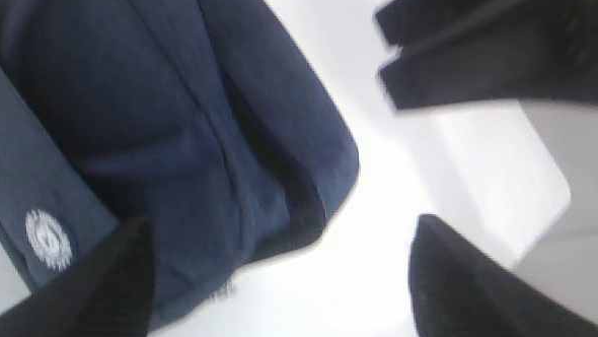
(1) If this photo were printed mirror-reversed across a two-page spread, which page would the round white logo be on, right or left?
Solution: right
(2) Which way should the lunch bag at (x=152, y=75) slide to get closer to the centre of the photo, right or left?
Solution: right
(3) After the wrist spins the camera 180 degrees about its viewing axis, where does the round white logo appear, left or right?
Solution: right
